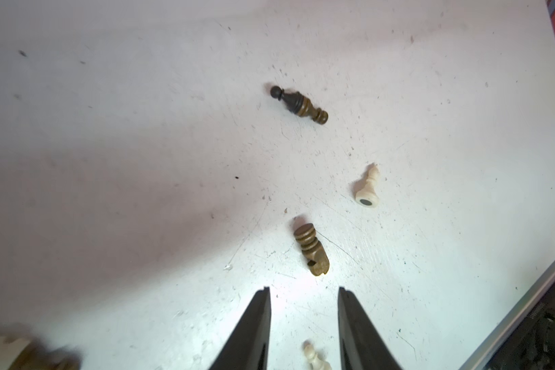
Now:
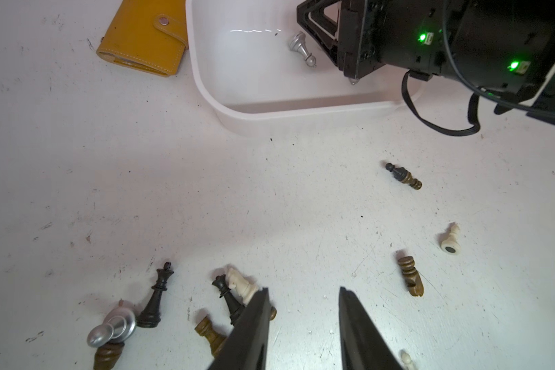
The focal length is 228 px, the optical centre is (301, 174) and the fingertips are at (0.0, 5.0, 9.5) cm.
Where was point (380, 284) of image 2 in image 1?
[271, 269]
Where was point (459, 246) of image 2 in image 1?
[377, 196]
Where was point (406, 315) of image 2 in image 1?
[310, 298]
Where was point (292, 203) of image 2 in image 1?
[96, 175]
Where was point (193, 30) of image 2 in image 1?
out of view
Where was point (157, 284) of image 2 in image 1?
out of view
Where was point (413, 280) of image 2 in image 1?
[313, 258]
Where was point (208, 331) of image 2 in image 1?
out of view
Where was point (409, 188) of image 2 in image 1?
[312, 123]
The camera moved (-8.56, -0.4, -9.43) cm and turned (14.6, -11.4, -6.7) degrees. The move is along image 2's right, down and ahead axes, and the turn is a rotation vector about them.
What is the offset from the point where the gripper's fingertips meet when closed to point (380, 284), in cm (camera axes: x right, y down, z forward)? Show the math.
Same point in image 1: (271, 269)
Lens distortion: small
Corrected for the turn = (271, 269) rotated by (-14.6, 11.4, 6.7) degrees = (299, 343)
Disparity in x = 299 - 380 = -81 px
Pixels from centre = 299 - 301 = -2 px
Depth = (focal length * move right - pixels from centre * move ahead) / disparity = (228 * (-8.56) - (-2) * (-9.43)) / (-81) = (-1951.68 - 18.86) / (-81) = -1970.54 / (-81) = 24.3 cm
Right of the camera: about 8.4 cm
Down from the camera: about 11.0 cm
From the fingertips = (right, down, depth) - fingertips = (8.4, 11.0, 24.3) - (0.0, 5.0, 9.5) = (8.4, 6.0, 14.8) cm
Between the fingers? no
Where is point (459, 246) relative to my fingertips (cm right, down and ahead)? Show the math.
Same point in image 1: (377, 196)
Lens distortion: small, but non-square pixels can throw off triangulation
Estimated depth: about 25.8 cm
Right of the camera: about 17.9 cm
Down from the camera: about 7.6 cm
From the fingertips = (right, down, depth) - fingertips = (17.9, 7.6, 25.8) - (0.0, 5.0, 9.5) = (17.9, 2.6, 16.3) cm
Between the fingers? no
